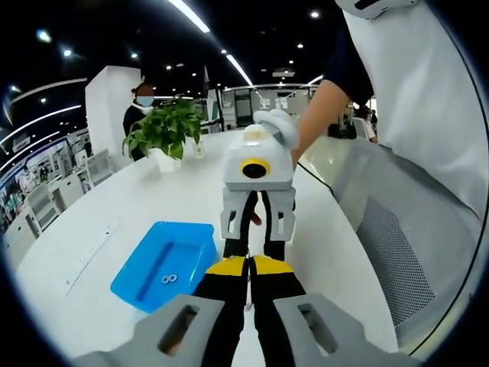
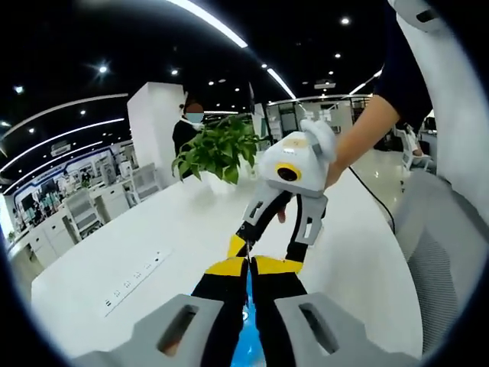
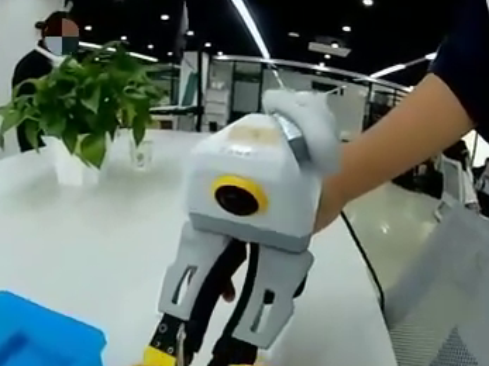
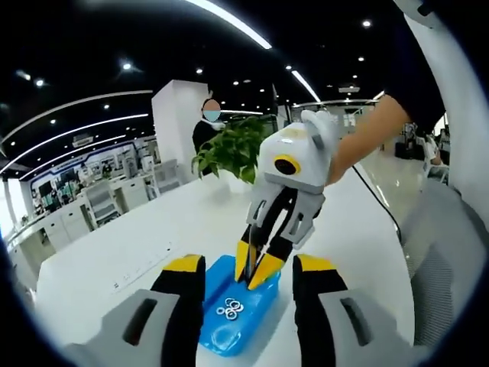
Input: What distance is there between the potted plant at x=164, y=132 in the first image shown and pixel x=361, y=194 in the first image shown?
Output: About 0.685 m.
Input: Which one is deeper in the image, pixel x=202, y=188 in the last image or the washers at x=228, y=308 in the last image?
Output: Pixel x=202, y=188 in the last image, it's more distant.
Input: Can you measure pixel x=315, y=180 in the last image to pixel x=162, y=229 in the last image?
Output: Around 0.554 m, point to point.
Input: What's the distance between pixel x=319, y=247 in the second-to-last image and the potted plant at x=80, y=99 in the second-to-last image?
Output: Roughly 0.507 m.
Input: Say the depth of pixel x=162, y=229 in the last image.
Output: That's 0.518 m.
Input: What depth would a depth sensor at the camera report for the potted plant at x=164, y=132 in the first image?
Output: Roughly 0.558 m from the viewpoint.
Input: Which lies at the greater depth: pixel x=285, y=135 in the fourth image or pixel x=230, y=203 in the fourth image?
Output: That would be pixel x=230, y=203 in the fourth image.
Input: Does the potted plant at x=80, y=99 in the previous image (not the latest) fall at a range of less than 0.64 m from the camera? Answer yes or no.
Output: Yes.
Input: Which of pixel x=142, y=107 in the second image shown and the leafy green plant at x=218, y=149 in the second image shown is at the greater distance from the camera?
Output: Pixel x=142, y=107 in the second image shown.
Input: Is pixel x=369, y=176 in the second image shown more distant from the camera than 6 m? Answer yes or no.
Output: No.
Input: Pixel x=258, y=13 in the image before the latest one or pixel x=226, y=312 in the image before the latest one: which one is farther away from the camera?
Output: Pixel x=258, y=13 in the image before the latest one lies farther out.
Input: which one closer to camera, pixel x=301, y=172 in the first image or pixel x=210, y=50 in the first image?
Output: Going with pixel x=301, y=172 in the first image.
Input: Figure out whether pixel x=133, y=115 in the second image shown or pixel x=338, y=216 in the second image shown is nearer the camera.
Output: Pixel x=338, y=216 in the second image shown.
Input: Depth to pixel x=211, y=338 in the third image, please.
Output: It's roughly 0.248 m from the lens.
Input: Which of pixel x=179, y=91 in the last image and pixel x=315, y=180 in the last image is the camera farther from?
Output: Farther: pixel x=179, y=91 in the last image
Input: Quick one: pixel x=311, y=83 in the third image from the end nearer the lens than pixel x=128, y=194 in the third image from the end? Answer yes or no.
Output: No.
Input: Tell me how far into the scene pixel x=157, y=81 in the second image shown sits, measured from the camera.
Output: Looks like 2.651 m.
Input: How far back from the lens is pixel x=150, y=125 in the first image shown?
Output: 0.543 m, roughly.
